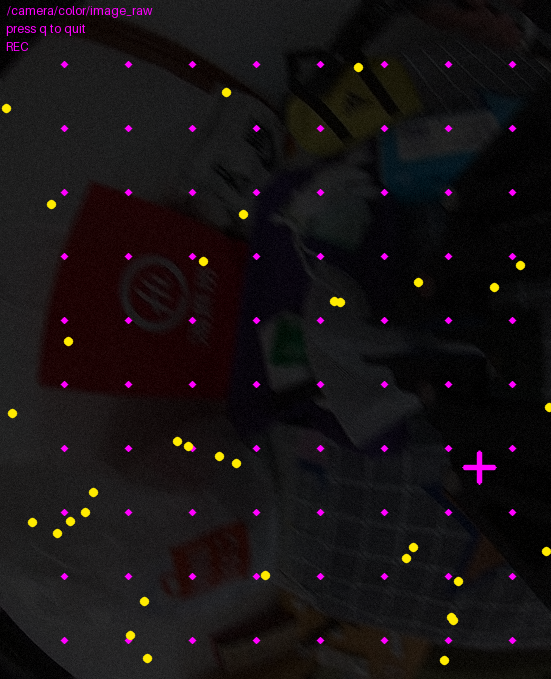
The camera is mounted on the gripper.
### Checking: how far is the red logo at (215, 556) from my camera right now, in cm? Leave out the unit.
20.3

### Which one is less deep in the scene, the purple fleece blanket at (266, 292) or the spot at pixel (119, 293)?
spot at pixel (119, 293)

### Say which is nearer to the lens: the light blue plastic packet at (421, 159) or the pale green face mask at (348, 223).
light blue plastic packet

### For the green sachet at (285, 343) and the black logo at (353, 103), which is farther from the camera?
green sachet

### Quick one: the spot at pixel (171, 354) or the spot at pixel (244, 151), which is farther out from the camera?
spot at pixel (244, 151)

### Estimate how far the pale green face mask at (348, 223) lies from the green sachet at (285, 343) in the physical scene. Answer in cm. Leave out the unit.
15.7

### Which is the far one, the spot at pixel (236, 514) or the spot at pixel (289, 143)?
spot at pixel (289, 143)

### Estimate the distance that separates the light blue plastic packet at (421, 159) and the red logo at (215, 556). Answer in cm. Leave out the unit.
42.1

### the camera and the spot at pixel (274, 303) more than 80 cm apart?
no

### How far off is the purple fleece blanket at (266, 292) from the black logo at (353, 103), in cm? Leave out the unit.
26.0

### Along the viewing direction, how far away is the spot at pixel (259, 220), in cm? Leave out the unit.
39.1

